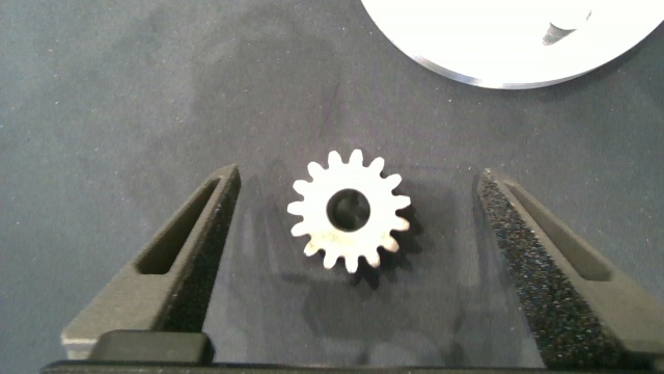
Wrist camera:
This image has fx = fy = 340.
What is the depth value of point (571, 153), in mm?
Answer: I'd estimate 138 mm.
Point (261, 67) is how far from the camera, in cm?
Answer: I'd say 14.8 cm.
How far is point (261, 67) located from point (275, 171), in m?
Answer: Close to 0.047 m.
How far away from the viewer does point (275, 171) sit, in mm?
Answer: The depth is 144 mm.
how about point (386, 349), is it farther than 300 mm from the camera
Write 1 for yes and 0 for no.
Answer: 0
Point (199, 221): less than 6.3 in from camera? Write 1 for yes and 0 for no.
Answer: 1
